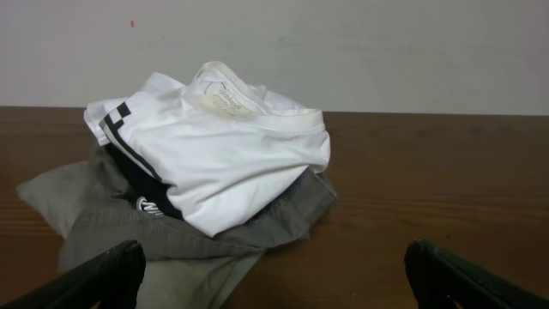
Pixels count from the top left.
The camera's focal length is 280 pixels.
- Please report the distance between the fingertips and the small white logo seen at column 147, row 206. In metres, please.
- 0.192 m
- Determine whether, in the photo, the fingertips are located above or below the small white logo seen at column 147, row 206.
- below
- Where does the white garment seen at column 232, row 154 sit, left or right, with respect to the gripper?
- left
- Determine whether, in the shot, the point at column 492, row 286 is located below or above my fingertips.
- below
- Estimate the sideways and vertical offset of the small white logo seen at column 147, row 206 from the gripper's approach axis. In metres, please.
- left by 0.115 m and down by 0.079 m
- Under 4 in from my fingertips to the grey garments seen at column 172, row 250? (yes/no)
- no
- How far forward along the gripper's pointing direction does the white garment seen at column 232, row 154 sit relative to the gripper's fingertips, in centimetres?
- 16.3 cm
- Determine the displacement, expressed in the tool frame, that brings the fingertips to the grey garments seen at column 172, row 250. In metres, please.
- left by 0.087 m, down by 0.104 m and forward by 0.105 m
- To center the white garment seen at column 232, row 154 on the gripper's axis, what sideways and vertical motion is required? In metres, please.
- left by 0.040 m and down by 0.042 m
